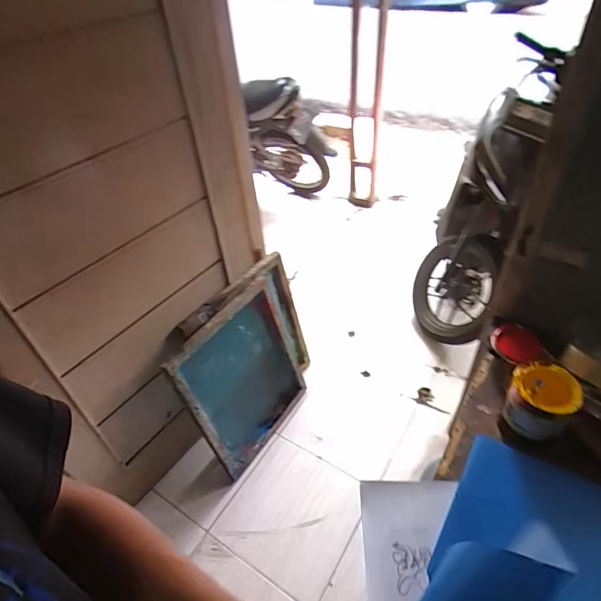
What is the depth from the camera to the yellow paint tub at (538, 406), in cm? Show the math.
Edges: (504, 402), (583, 401)
Physical size parallel to the image plane ~ 14.9 cm
Size in the image = sqrt((583 - 504)**2 + (402 - 401)**2) = 79 px
Focal length ~ 420 px
Distance = focal length * physical size / size in the image = 420 * 14.9 / 79 = 79.2 cm
